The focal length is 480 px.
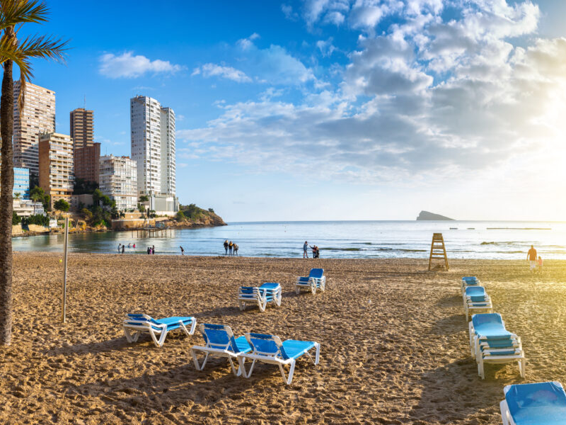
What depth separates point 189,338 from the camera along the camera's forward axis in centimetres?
896

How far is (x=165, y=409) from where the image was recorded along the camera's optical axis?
5573 millimetres

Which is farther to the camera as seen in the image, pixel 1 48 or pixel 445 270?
pixel 445 270

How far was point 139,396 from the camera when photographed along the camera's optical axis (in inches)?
233

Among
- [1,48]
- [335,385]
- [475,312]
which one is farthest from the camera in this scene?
[475,312]

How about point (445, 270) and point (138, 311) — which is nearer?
point (138, 311)

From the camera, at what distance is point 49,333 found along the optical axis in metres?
8.71

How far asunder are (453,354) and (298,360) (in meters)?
2.64

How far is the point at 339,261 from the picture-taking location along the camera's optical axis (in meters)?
31.6

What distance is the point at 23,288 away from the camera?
49.2 ft

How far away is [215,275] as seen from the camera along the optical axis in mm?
20855

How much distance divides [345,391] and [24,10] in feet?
21.4

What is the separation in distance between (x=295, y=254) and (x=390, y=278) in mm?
26818

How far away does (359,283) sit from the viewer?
18.6 m

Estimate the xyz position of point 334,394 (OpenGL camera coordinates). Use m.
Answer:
(0.62, -2.33, -6.40)

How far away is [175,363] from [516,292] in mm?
12896

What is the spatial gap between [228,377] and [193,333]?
259 centimetres

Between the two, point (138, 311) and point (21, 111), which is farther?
point (138, 311)

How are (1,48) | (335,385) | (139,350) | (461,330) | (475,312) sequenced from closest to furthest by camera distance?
(1,48) < (335,385) < (139,350) < (461,330) < (475,312)

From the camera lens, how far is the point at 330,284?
18148 mm

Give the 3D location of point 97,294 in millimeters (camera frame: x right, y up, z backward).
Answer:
(-5700, -2530, -14145)

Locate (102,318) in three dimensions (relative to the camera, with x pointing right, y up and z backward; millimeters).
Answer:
(-4078, -2405, -10413)

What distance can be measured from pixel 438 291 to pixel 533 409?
11.8 metres
